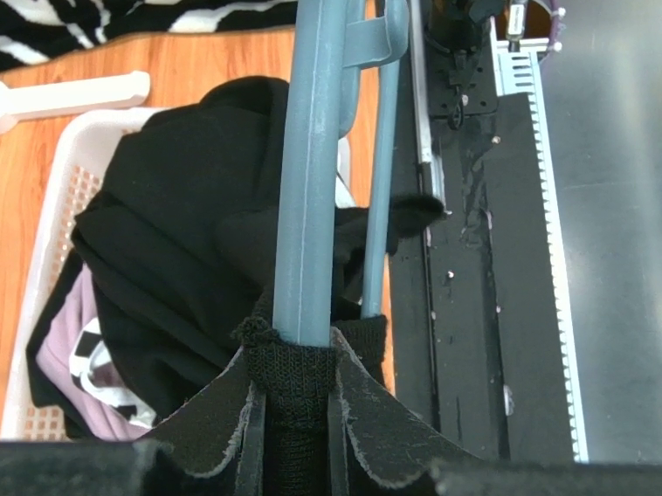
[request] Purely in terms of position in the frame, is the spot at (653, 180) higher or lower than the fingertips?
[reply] higher
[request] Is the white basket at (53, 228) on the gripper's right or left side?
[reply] left
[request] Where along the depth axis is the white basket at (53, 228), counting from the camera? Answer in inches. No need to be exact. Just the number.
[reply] 20
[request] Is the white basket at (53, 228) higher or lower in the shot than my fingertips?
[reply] higher
